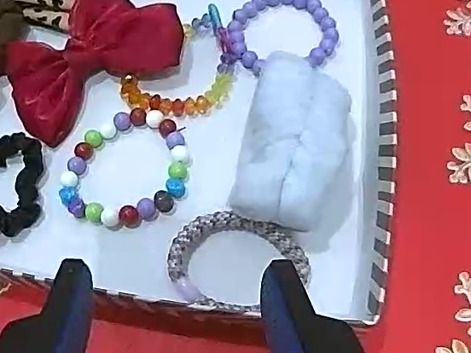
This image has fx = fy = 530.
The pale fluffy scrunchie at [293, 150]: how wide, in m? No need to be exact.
0.05 m
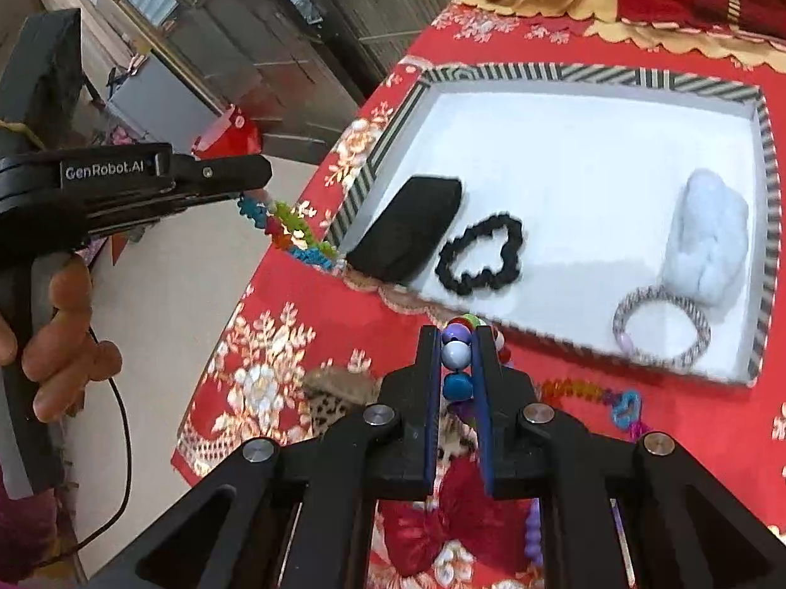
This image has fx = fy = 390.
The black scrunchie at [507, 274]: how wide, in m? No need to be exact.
0.07 m
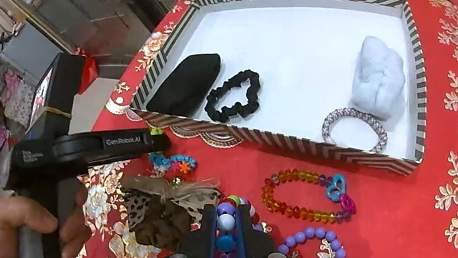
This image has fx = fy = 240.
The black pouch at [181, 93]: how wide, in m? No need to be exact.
0.05 m
